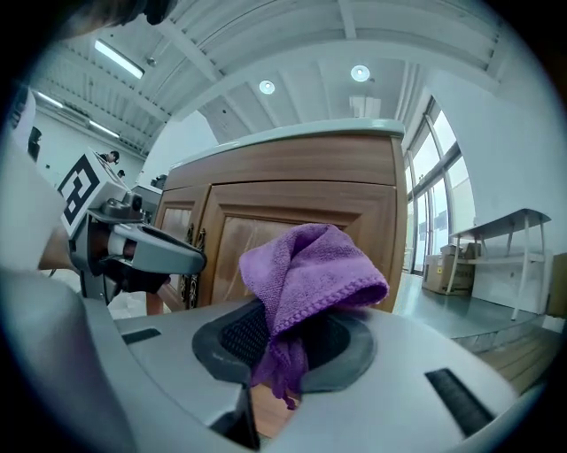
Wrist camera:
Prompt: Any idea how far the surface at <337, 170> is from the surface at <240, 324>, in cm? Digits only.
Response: 16.5

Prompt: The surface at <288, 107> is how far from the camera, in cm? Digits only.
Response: 359.2

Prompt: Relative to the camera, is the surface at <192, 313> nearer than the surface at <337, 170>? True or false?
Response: True

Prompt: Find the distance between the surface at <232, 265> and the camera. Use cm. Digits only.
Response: 17.6

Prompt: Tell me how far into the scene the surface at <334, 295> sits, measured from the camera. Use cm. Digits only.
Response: 6.3

